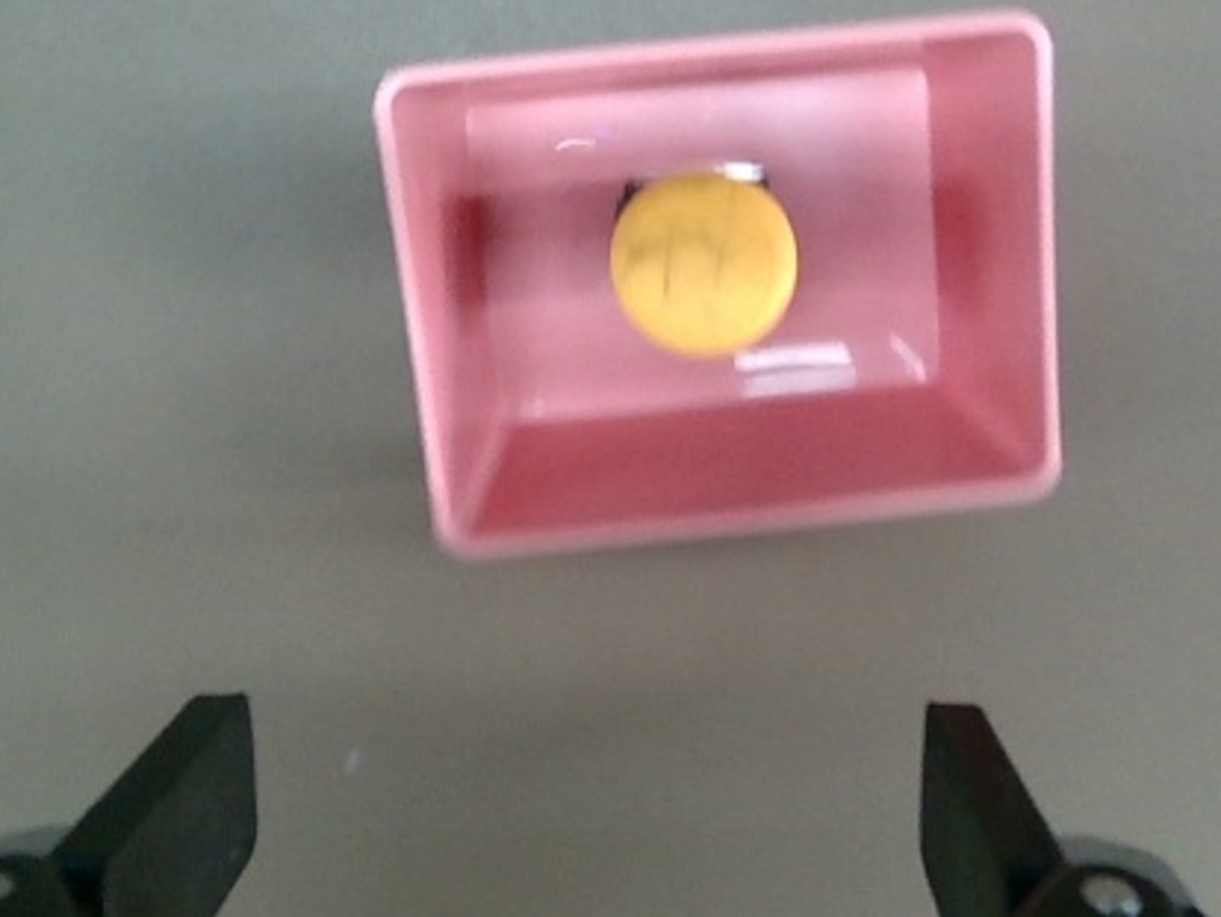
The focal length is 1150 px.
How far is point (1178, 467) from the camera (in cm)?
33.9
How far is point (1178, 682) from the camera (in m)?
0.352
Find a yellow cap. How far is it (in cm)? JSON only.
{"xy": [697, 263], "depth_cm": 23.5}
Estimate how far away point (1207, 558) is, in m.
0.345
